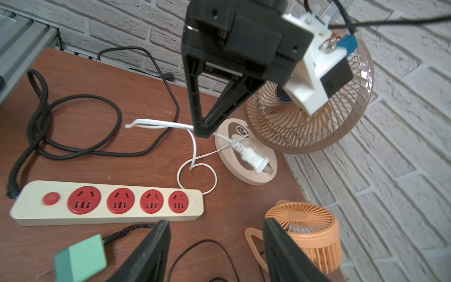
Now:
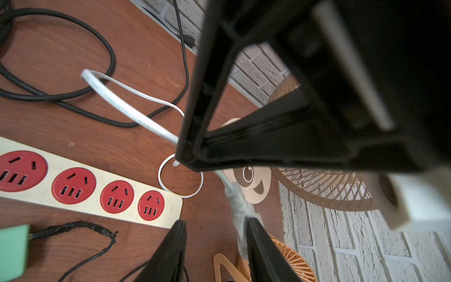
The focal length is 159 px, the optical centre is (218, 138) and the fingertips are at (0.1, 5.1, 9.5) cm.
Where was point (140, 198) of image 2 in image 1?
[168, 198]
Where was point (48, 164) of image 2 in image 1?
[100, 191]
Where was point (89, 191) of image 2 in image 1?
[131, 202]
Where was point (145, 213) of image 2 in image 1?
[175, 208]
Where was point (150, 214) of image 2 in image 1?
[179, 208]
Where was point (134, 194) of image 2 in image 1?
[163, 197]
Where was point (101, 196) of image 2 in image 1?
[140, 203]
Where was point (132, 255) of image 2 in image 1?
[177, 245]
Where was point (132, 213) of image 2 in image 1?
[166, 210]
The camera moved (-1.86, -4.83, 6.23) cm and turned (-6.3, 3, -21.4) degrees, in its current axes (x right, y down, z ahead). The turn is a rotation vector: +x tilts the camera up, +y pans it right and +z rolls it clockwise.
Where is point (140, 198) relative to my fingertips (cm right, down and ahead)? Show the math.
In image 1: (168, 198)
Lens distortion: small
With the camera's turn undone = (168, 198) rotated by (6.3, -3, 21.4) degrees = (145, 157)
Parallax in y = 157 - 198 = -41 px
Pixels from centre = 157 - 138 = 19 px
Depth = (focal length * move down - pixels from centre * move ahead) / parallax = (159 * (-4.83) - 19 * 6.23) / (-41) = (-767.97 - 118.37) / (-41) = -886.34 / (-41) = 21.6 cm
Right of the camera: about -10.6 cm
Down from the camera: about 7.6 cm
From the fingertips = (right, down, depth) - fingertips = (-10.6, 7.6, 21.6) - (0.1, 5.1, 9.5) = (-10.7, 2.5, 12.1) cm
Between the fingers? no
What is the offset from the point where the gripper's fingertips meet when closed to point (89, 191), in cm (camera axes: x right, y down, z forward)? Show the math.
In image 1: (131, 202)
Lens distortion: small
With the camera's turn undone = (131, 202) rotated by (6.3, -3, 21.4) degrees = (108, 147)
Parallax in y = 147 - 191 = -44 px
Pixels from centre = 147 - 138 = 9 px
Depth = (focal length * move down - pixels from centre * move ahead) / parallax = (159 * (-4.83) - 9 * 6.23) / (-44) = (-767.97 - 56.07) / (-44) = -824.04 / (-44) = 18.7 cm
Right of the camera: about -15.2 cm
Down from the camera: about 5.9 cm
From the fingertips = (right, down, depth) - fingertips = (-15.2, 5.9, 18.7) - (0.1, 5.1, 9.5) = (-15.3, 0.8, 9.2) cm
Between the fingers? no
